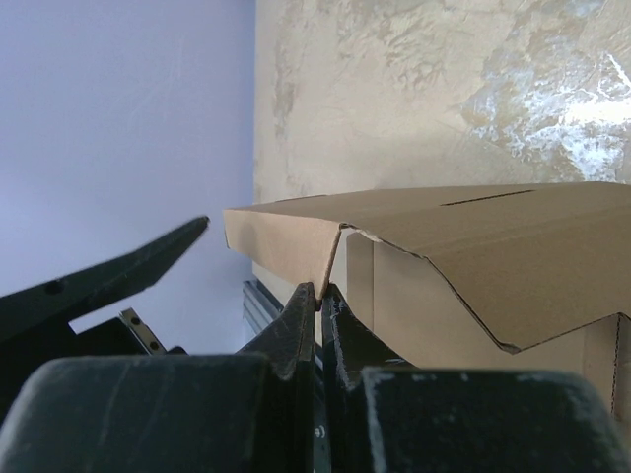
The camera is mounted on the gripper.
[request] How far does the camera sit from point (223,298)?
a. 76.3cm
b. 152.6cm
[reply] a
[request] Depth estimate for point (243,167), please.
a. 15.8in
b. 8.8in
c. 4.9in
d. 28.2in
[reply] d
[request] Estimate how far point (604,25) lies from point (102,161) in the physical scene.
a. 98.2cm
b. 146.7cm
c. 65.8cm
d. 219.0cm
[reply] c
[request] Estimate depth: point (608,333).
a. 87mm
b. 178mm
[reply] b
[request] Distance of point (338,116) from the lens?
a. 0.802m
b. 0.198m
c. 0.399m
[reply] c
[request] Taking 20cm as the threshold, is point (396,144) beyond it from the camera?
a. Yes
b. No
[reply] a
